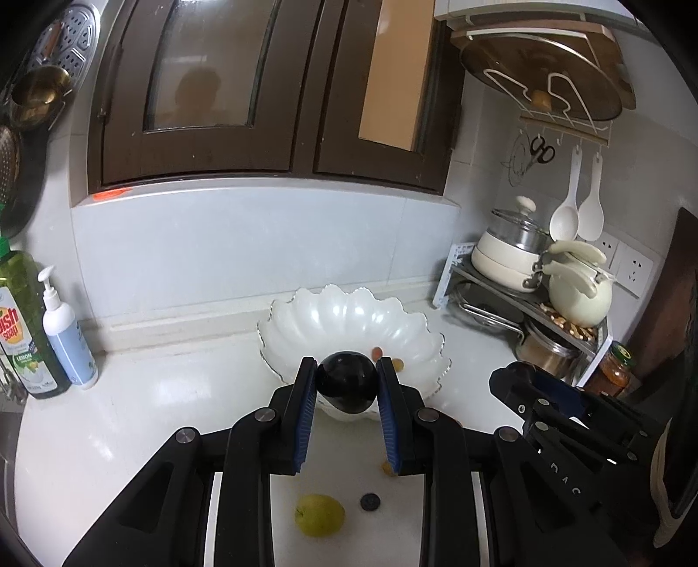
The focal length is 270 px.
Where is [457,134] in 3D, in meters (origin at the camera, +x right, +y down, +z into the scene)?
(0.277, -0.403, 0.538)

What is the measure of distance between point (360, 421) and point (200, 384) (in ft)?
0.766

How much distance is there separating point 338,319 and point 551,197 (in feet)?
1.761

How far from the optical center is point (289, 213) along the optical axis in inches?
15.84

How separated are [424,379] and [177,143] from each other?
52.6cm

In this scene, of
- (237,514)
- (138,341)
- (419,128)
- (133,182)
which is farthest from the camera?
(419,128)

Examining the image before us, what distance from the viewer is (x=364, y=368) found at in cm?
11.0

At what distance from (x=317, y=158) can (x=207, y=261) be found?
26.4 cm

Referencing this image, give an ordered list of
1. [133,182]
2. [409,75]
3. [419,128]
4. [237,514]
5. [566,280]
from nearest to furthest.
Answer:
[237,514], [133,182], [566,280], [409,75], [419,128]

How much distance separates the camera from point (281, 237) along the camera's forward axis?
16.41 inches

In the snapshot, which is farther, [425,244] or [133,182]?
[425,244]

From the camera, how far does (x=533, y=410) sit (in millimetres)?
100

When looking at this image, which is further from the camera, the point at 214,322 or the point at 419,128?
the point at 419,128

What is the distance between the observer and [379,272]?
22.23 inches

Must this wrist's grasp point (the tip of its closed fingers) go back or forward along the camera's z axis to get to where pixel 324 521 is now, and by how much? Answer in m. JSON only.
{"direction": "forward", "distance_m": 0.045}

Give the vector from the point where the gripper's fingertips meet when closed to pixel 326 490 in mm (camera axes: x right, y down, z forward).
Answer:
(-21, 180, 107)

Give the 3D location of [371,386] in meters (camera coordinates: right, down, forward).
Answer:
(0.011, 0.038, 0.109)

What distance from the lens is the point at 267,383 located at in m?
0.363

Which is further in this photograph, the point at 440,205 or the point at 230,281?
the point at 440,205

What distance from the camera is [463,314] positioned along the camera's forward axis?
25.15 inches

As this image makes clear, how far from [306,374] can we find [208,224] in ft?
1.098

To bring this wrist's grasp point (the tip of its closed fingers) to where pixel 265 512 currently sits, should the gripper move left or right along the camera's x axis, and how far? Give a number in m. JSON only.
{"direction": "left", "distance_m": 0.017}

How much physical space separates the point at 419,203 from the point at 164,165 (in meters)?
0.485

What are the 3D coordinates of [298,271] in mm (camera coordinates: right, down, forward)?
(-84, -42, 465)

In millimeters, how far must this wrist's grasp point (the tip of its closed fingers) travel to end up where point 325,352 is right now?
313

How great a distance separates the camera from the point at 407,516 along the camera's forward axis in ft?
0.707

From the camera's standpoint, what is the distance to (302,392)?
0.293ft
